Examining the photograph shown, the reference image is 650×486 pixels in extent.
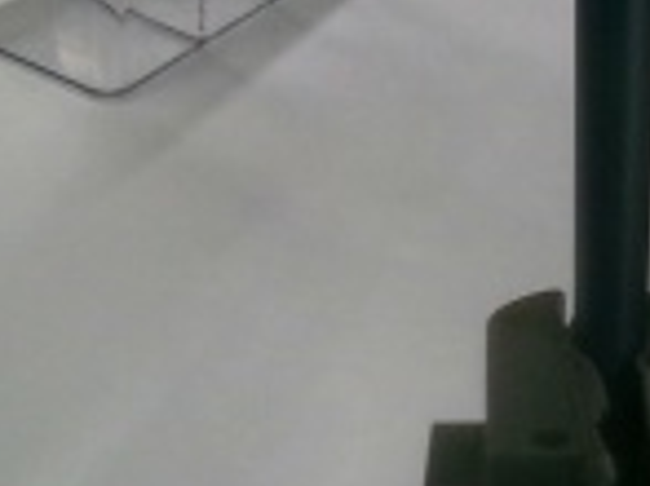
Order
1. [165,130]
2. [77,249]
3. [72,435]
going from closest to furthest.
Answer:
[72,435], [77,249], [165,130]

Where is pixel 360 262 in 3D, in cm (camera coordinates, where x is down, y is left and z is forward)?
(0.5, -1.0, 25.1)

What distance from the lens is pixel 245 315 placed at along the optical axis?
233 millimetres

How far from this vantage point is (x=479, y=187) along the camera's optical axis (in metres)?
0.280

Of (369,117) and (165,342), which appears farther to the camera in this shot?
(369,117)

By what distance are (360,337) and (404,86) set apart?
11.6cm

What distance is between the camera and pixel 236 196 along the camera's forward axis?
26.7cm

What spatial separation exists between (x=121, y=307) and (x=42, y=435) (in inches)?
1.52

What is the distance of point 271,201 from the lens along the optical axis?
266 millimetres

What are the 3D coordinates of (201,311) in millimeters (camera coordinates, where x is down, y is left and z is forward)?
(16, 28, 233)

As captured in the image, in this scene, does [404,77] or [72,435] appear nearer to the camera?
[72,435]

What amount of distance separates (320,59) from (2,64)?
94 millimetres

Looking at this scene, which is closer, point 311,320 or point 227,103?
point 311,320

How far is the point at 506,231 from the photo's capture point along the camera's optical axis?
0.266m

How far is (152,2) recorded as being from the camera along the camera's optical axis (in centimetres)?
29.0

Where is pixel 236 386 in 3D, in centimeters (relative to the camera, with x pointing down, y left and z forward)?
(3.2, 1.8, 21.6)

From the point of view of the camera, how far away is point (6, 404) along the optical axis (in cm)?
20.9

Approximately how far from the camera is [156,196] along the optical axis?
264 millimetres

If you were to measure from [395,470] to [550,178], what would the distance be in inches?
4.79

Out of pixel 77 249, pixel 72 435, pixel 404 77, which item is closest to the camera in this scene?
pixel 72 435

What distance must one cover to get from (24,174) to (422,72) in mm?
130

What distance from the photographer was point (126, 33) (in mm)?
286

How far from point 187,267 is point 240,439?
0.179ft
